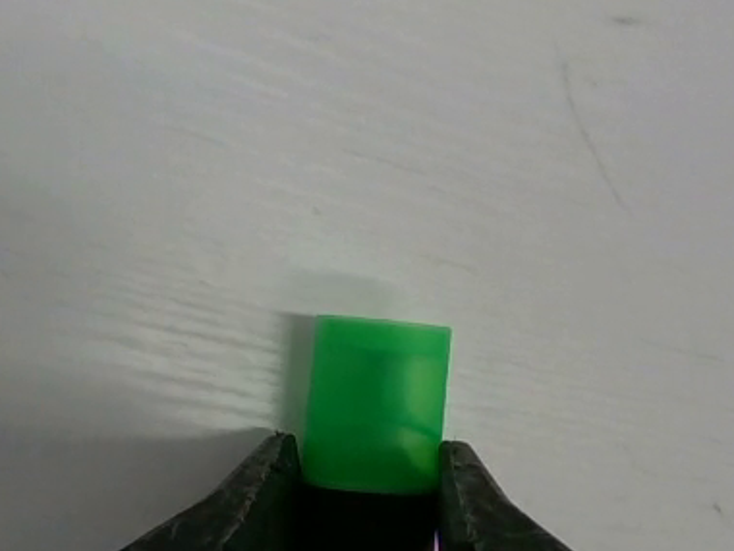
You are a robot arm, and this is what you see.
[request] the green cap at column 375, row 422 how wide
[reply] roughly 2.5 cm
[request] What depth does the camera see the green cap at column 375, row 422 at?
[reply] It's roughly 14.0 cm from the lens.
